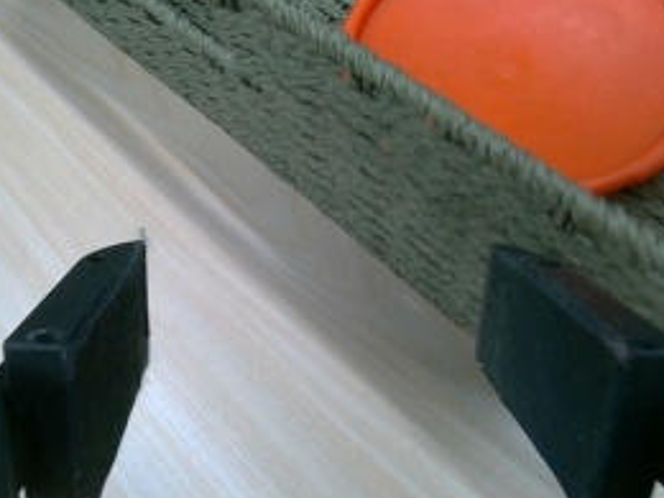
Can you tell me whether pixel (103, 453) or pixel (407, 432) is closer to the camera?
Closer: pixel (103, 453)
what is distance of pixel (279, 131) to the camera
Roughly 20.9 cm from the viewpoint.
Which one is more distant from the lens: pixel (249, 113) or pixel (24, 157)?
Looks like pixel (24, 157).
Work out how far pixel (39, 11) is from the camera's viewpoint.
31.6 cm or so.
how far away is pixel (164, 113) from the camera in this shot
Roughly 27.9 cm from the viewpoint.
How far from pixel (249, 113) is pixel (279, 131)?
I'd say 2.1 cm.
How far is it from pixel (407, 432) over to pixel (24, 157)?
~23.7 cm
